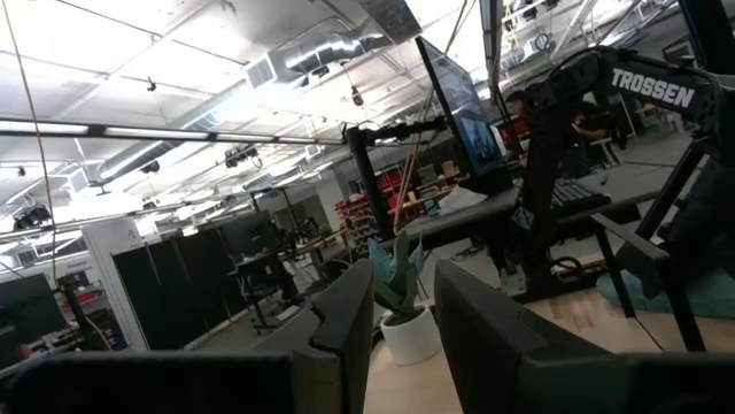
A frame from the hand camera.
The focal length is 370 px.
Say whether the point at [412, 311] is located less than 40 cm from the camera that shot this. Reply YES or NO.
NO

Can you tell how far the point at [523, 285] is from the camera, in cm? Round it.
About 78 cm.

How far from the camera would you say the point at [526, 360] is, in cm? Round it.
Roughly 6 cm from the viewpoint.

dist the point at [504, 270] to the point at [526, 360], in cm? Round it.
Roughly 91 cm in a straight line.

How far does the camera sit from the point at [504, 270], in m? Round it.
Looks like 0.91 m.

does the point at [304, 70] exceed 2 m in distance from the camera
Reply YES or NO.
YES

